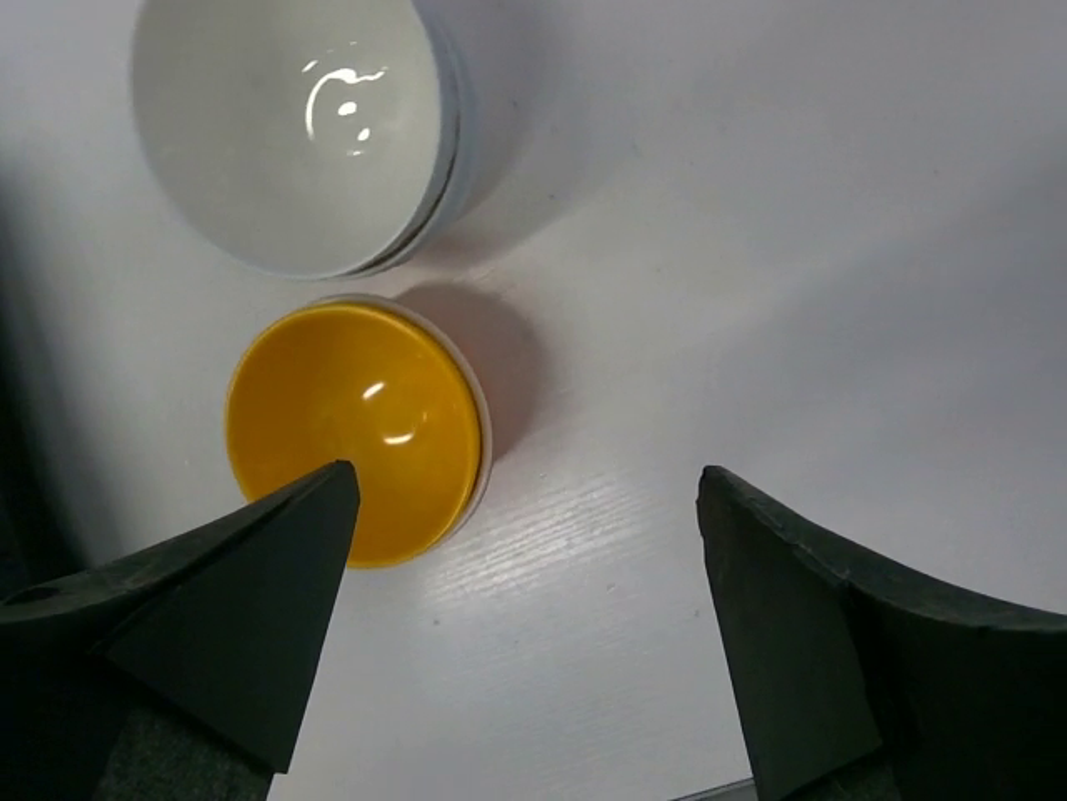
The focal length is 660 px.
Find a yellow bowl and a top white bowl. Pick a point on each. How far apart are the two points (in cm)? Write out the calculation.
Yellow bowl: pixel (354, 379), depth ≈ 29.9 cm
Top white bowl: pixel (297, 117), depth ≈ 29.5 cm
Offset across the image ≈ 12.2 cm
Depth offset = 29.9 - 29.5 = 0.4 cm
Distance = √(offset across the image² + depth offset²) = √(12.2² + 0.4²) = 12.2 cm
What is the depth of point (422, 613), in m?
0.355
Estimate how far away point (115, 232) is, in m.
0.355
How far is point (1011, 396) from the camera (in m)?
0.271
